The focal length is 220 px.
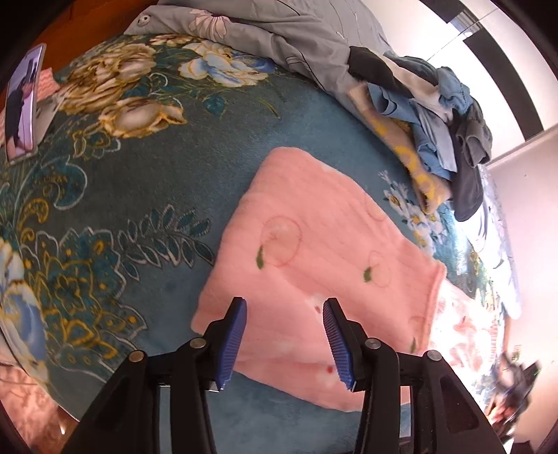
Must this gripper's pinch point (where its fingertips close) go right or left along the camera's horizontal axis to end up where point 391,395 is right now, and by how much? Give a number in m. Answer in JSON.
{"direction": "right", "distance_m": 0.034}

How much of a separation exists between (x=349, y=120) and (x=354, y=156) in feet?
0.322

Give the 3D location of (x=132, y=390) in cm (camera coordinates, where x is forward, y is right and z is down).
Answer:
(4.5, -5.0, 4.8)

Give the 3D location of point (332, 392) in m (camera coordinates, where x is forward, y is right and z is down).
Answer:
(0.175, 0.050, 0.149)

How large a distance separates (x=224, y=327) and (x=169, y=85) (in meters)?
0.350

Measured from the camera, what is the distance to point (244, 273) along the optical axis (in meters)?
0.152

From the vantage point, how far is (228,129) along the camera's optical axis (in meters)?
0.246

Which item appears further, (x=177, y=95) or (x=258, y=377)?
(x=177, y=95)

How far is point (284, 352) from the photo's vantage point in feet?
0.457

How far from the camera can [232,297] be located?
0.143 meters

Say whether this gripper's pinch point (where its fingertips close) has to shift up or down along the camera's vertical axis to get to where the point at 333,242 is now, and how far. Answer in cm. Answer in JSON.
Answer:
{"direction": "up", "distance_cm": 3.7}

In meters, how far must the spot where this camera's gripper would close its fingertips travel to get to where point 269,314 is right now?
0.022

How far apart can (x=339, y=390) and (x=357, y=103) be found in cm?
44.6

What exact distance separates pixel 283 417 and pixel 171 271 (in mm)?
193

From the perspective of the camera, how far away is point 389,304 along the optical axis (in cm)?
19.8

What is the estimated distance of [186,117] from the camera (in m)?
0.227

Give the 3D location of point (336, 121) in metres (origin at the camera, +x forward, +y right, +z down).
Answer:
(0.336, 0.097, -0.227)

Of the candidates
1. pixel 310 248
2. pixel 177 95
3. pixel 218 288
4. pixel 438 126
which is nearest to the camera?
pixel 218 288

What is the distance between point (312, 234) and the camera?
18.6 cm

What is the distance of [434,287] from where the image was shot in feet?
0.717

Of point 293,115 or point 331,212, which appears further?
point 293,115

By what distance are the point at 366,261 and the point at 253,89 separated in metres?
0.318

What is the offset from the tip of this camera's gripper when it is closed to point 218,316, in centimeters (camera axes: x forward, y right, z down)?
(1.2, -4.6, 1.7)

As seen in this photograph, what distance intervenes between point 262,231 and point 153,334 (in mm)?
136

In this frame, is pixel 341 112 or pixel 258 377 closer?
pixel 258 377

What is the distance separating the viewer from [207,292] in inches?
5.82

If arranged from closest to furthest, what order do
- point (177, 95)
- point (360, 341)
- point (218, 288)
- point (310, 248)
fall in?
point (360, 341)
point (218, 288)
point (310, 248)
point (177, 95)
